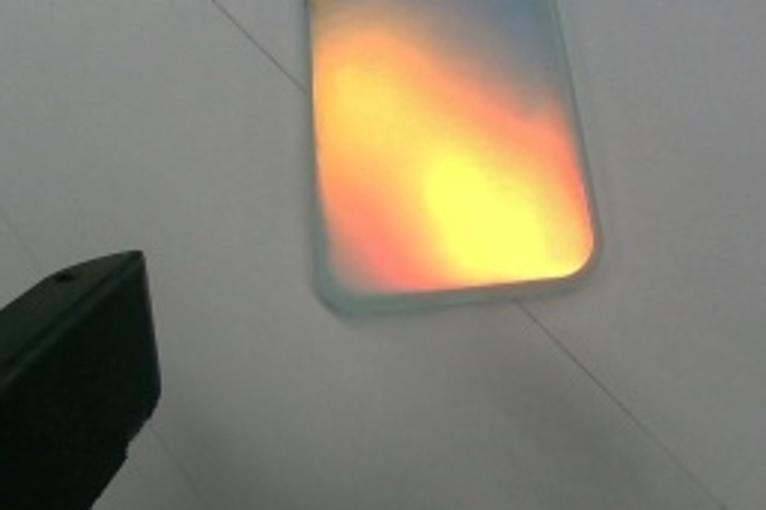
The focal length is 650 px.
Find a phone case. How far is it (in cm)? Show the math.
Position in the image: (454, 204)
Opposite edges: (314, 98), (570, 89)
Apparent size = √((570 − 314)² + (98 − 89)²) = 256 px
Real size ≈ 7.6 cm
Depth = focal length × real size / apparent size = 650 × 7.6 / 256 = 19.3 cm
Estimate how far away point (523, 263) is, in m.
0.171
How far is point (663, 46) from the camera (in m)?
0.193
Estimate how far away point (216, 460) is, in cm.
16.4
